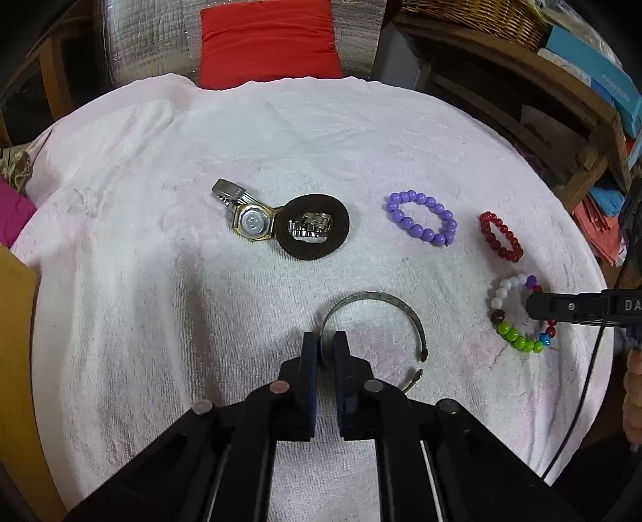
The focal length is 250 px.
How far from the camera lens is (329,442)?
0.102 meters

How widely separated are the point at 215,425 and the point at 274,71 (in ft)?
2.298

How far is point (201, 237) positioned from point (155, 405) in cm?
11.5

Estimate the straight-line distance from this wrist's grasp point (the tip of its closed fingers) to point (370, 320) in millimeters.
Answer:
31

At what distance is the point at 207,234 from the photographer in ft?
0.523

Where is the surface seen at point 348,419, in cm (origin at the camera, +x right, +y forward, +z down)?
(0.9, 6.9, 4.6)

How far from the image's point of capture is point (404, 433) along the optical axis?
0.181 ft

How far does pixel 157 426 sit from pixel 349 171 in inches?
9.30

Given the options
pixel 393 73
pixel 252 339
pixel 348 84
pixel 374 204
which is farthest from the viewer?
pixel 393 73

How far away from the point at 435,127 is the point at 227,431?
43.8cm

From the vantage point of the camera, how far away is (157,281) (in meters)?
0.139

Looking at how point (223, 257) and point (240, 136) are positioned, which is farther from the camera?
point (240, 136)

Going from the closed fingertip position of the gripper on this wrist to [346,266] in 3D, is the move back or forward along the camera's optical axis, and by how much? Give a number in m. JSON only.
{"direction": "forward", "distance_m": 0.024}

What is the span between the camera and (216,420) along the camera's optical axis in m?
0.065

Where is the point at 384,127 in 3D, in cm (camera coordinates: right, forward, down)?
(8.4, 27.3, -19.3)

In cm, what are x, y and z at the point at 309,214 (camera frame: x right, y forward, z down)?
(-0.7, 15.3, -3.9)

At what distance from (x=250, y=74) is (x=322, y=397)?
0.685 metres

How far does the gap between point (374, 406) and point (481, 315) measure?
0.119 metres

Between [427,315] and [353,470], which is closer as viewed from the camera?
[353,470]

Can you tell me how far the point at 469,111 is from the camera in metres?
0.647

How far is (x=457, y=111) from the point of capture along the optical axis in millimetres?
423

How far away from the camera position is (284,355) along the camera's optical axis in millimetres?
124

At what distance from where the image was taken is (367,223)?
0.173 metres

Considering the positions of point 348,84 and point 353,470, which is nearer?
point 353,470

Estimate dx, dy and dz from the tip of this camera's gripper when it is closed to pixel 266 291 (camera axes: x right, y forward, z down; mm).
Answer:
(-32, 11, -25)

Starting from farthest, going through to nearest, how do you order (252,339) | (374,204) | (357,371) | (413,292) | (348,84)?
(348,84) → (374,204) → (413,292) → (252,339) → (357,371)

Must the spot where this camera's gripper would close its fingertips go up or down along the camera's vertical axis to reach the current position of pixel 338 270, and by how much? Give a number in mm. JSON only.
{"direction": "up", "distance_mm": 38}
